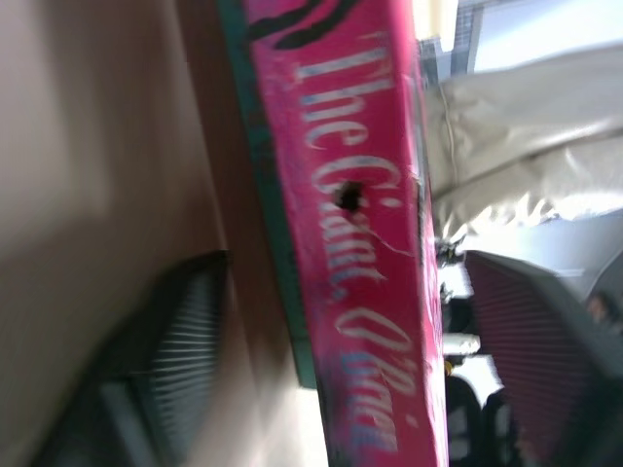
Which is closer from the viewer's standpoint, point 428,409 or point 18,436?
point 18,436

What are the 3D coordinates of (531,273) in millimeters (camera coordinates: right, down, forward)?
(44, 8, 75)

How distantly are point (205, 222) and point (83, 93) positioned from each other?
0.133 ft

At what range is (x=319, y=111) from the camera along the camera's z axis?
0.232ft

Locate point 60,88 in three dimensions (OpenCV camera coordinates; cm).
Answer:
(-4.4, -2.6, 6.7)

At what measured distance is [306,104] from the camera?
0.232 ft

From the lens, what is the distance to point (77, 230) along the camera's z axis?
0.222 ft

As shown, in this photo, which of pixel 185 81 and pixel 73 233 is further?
pixel 185 81

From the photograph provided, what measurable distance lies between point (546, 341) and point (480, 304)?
0.74 inches

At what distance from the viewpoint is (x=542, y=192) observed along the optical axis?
2.476ft

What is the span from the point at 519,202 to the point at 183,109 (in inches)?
31.71

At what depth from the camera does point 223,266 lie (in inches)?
3.49

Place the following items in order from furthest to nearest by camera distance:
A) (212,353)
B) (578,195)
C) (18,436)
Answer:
(578,195) → (212,353) → (18,436)

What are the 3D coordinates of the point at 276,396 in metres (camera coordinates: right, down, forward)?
(-0.012, 0.057, 0.135)

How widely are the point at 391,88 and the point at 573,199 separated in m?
0.866

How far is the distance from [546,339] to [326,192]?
0.049 m

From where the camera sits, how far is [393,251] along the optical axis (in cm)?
7.6

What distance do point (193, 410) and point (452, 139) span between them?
81.5 centimetres

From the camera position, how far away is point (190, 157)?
0.096 meters

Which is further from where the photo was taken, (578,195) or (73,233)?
(578,195)

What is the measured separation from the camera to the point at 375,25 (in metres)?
0.064

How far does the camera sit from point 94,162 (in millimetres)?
72

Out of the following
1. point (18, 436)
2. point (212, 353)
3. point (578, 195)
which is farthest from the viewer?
point (578, 195)
